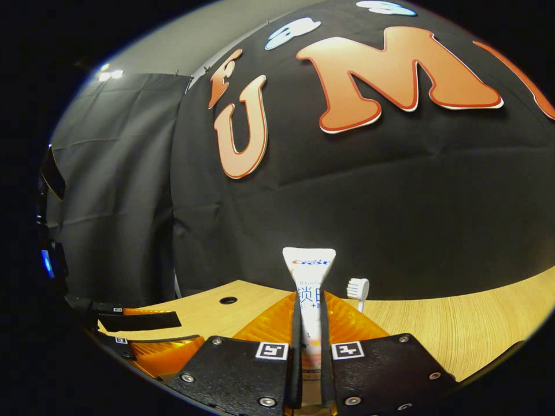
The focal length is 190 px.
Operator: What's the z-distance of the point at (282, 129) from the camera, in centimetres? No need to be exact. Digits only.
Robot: 36
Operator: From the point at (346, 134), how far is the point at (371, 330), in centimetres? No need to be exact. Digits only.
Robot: 30
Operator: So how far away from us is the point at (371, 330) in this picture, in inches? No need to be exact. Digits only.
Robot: 3
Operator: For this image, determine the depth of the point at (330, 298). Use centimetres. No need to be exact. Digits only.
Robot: 12
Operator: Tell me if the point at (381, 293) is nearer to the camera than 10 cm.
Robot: Nope.
